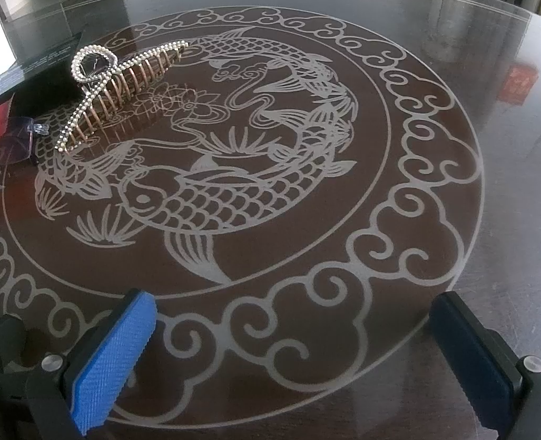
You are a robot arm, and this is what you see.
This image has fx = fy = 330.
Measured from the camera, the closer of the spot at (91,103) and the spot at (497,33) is the spot at (91,103).
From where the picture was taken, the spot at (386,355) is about 11 cm away.
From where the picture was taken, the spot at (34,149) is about 18 cm away.
